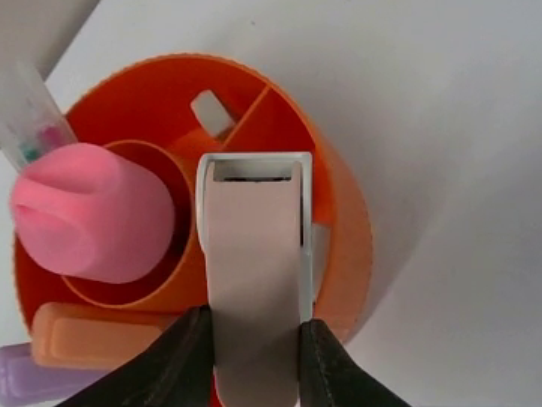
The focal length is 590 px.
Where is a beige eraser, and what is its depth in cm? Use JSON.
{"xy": [254, 242], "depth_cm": 13.7}
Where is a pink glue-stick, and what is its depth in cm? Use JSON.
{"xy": [90, 212], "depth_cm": 17.0}
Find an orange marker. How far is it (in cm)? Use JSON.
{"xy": [99, 337], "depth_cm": 21.2}
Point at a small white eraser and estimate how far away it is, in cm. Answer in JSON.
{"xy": [206, 110], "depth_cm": 24.3}
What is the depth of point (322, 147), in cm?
21.4
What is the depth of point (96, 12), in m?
0.38
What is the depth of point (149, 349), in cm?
11.6
